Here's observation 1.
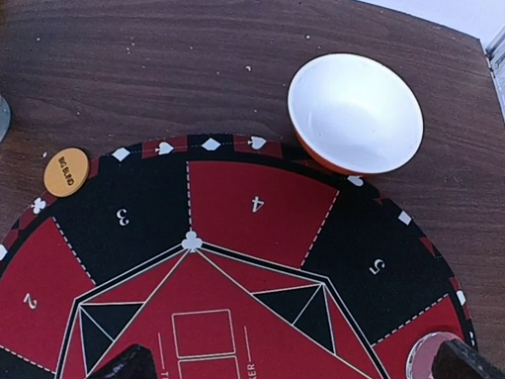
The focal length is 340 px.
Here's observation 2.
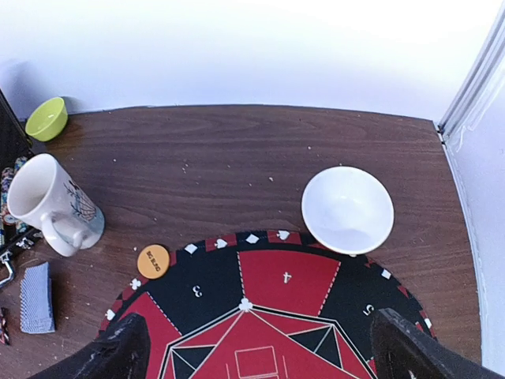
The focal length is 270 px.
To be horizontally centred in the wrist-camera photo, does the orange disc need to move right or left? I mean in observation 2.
right
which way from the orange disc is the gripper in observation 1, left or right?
right
